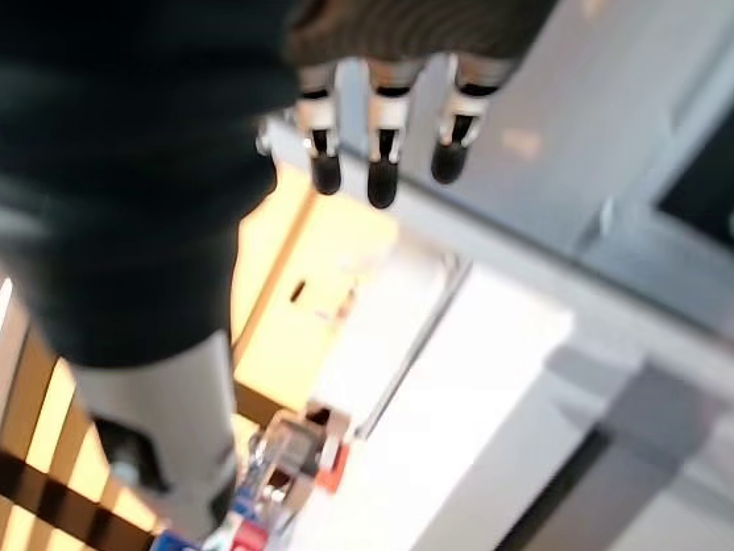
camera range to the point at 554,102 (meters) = 0.29
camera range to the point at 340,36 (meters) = 0.08
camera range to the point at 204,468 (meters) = 0.08
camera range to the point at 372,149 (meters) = 0.17
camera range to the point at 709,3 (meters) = 0.28
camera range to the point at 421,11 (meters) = 0.07
